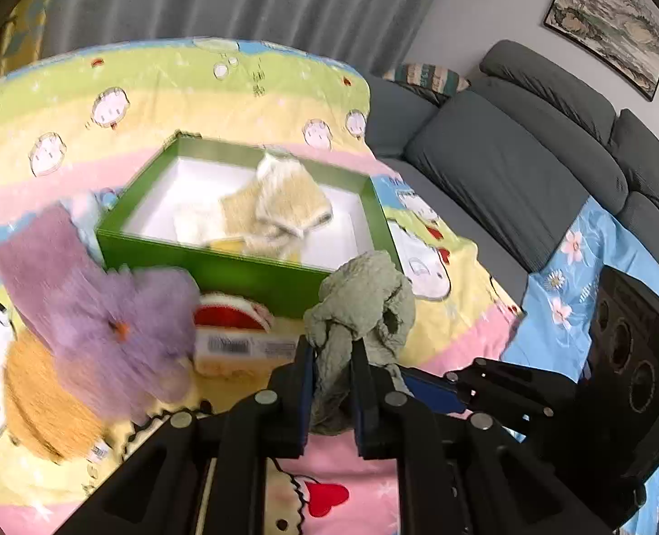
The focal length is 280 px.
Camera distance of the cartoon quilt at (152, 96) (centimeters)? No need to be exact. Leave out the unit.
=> 34
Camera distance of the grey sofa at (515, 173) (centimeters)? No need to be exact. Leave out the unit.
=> 60
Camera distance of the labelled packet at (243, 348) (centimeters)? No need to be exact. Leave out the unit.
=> 16
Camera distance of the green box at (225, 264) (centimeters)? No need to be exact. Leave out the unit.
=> 19
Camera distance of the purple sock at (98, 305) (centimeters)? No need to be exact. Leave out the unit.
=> 13
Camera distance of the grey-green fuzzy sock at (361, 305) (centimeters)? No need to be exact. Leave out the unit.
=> 11
